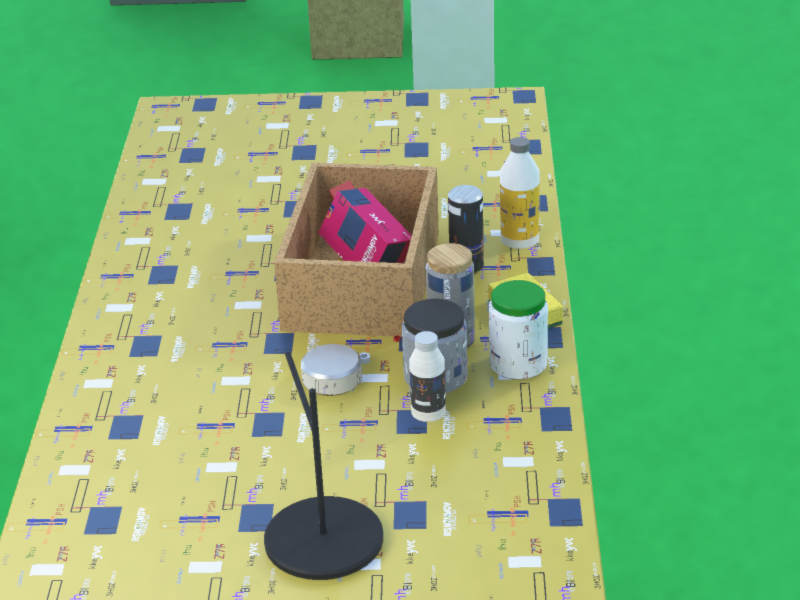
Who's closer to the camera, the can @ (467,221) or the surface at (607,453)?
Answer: The can @ (467,221).
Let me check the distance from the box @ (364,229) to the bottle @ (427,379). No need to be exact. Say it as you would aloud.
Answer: Thirty-four centimetres.
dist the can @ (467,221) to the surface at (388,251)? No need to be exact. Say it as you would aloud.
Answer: Fourteen centimetres.
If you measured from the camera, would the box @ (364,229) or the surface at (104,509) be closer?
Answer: The surface at (104,509).
